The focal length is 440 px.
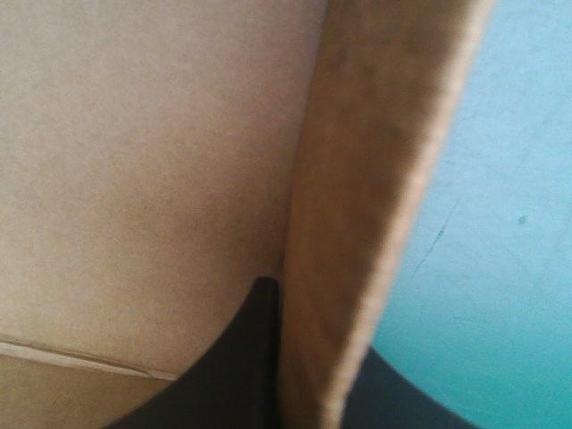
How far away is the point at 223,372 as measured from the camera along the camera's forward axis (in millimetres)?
75

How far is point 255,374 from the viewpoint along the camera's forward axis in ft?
0.244

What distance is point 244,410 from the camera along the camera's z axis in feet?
0.206

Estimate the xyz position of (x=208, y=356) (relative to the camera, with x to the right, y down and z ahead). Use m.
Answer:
(-0.014, 0.029, 0.081)

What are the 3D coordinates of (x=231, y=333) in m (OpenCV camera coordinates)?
(-0.011, 0.028, 0.089)

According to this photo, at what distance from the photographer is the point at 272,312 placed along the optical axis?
3.87 inches

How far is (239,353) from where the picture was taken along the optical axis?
0.081 meters

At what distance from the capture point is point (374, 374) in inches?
2.96

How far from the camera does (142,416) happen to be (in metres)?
0.061

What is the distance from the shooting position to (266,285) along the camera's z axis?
0.371ft

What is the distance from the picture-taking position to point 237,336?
0.288 ft
